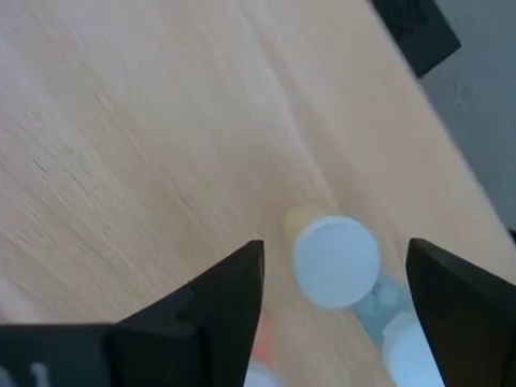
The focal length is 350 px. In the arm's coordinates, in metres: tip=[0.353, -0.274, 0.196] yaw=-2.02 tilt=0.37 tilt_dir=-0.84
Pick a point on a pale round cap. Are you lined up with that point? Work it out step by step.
Pale round cap: at (337, 261)
Where the gripper would land: (324, 246)
Offset right in the image ≈ 0.005 m
Offset up in the image ≈ -0.005 m
Image right, in the arm's axes = (cos(yaw), sin(yaw)) = (cos(-2.02), sin(-2.02)) = (-0.434, -0.901)
Image up, in the arm's axes = (-sin(yaw), cos(yaw)) = (0.901, -0.434)
Move = offset right · image right + offset up · image up = 0.005 · (-0.434, -0.901) + (-0.005) · (0.901, -0.434) = (-0.007, -0.002) m
Goal = tip + move = (0.353, -0.274) + (-0.007, -0.002) = (0.346, -0.276) m
Distance to move = √((-0.007)² + (-0.002)²) = 0.007 m
Lined up (within 0.02 m)? 0.007 < 0.02, so yes
